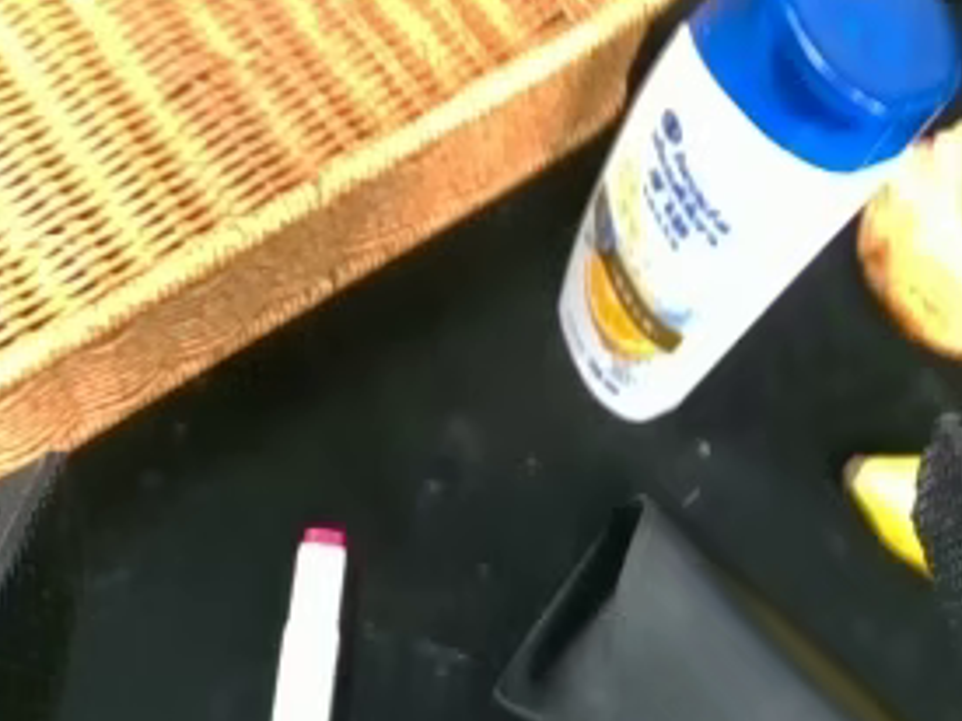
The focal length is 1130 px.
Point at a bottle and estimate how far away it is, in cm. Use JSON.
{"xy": [799, 85], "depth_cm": 20.9}
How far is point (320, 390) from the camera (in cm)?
35.1
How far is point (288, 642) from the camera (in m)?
0.32
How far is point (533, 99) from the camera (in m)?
0.32
